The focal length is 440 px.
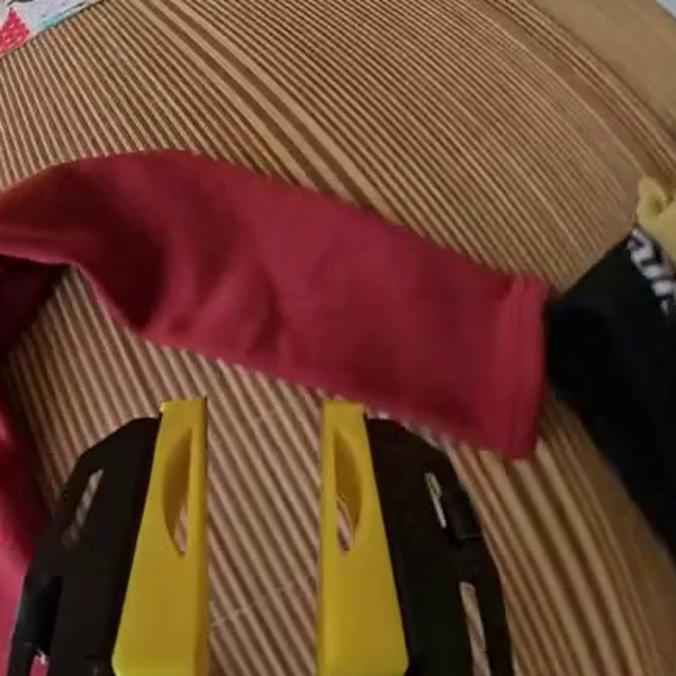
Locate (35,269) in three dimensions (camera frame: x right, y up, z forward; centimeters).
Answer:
(-21.7, 5.8, 27.2)

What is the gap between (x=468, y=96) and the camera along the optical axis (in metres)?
0.383

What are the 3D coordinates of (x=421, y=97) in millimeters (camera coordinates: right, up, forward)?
(82, 218, 377)

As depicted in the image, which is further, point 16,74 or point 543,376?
point 16,74

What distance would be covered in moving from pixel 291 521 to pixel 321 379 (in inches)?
3.40

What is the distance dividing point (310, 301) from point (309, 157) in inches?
5.32

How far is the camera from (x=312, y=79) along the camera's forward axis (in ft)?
1.225

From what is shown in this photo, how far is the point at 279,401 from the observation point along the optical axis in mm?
267

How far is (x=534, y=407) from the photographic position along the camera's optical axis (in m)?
0.261

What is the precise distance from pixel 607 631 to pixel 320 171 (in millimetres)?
394

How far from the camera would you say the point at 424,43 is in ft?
1.336

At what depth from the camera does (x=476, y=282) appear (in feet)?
0.959

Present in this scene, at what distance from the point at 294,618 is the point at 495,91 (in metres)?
0.467

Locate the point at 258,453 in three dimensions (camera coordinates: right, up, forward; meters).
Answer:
(-0.047, -0.069, 0.255)

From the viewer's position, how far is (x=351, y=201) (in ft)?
1.071

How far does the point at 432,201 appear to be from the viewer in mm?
333

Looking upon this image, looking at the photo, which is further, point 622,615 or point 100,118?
point 100,118

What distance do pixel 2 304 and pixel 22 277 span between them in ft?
0.082

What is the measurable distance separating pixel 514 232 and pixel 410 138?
0.113m

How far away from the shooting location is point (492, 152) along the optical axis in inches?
14.10
